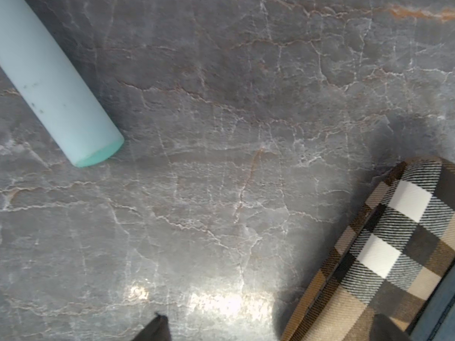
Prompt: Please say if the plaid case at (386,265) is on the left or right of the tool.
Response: right

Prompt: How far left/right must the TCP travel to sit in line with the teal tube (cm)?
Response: 9.6 to the left

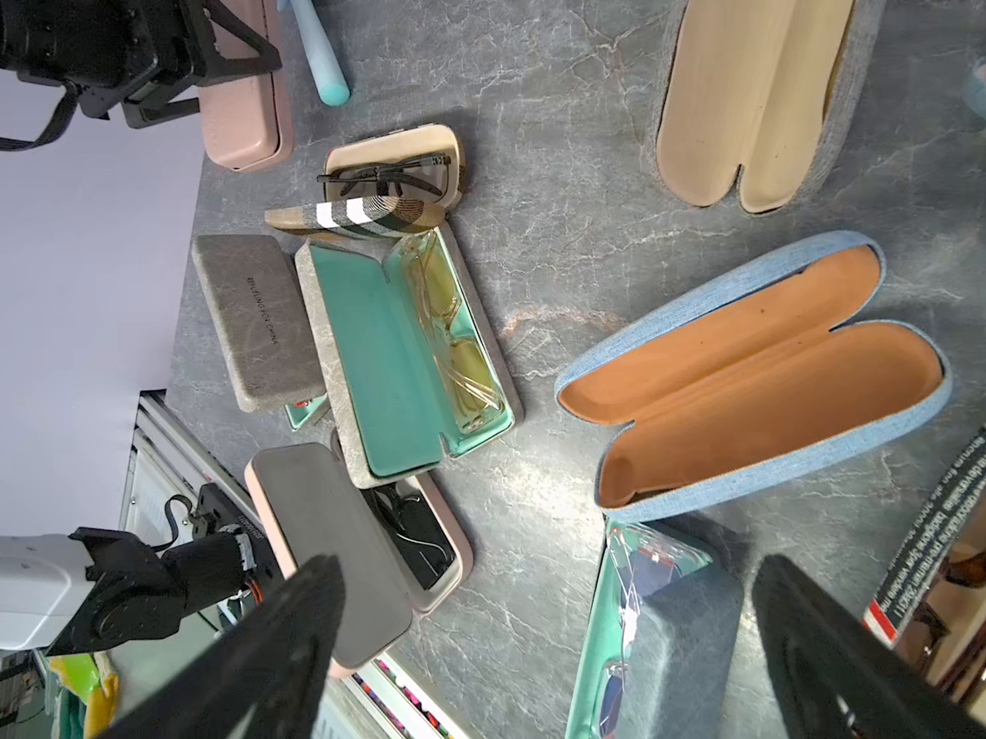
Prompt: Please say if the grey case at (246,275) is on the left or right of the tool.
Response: left

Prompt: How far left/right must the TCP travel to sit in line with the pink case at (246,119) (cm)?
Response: 22.5 to the left

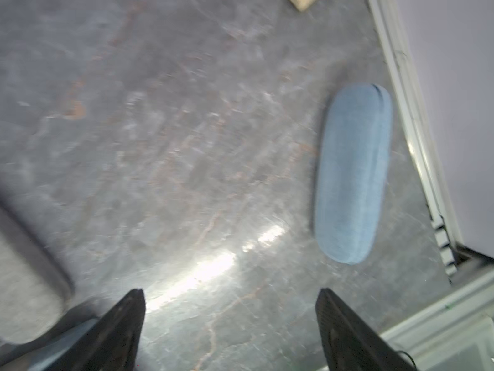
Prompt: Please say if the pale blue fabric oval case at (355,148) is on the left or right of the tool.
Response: right

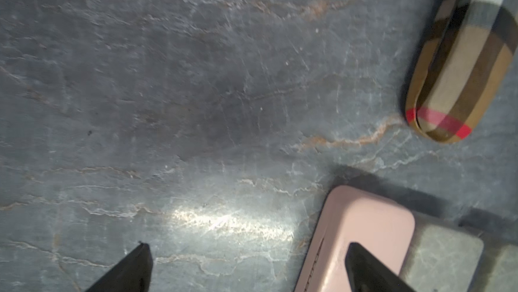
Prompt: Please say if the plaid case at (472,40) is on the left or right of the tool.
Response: right

